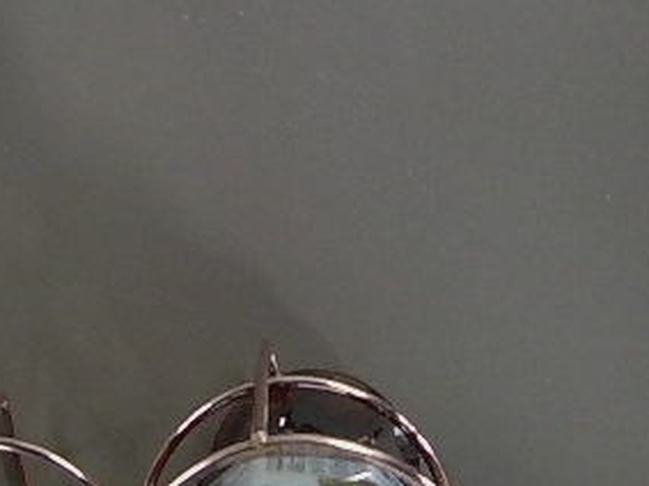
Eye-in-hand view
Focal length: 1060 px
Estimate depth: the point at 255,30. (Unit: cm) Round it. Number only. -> 36
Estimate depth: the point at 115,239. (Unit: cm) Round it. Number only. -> 35
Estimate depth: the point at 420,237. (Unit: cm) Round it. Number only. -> 37
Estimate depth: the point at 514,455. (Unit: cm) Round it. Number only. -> 38
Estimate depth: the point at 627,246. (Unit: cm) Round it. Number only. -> 38
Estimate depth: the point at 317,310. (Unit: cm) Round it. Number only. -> 37
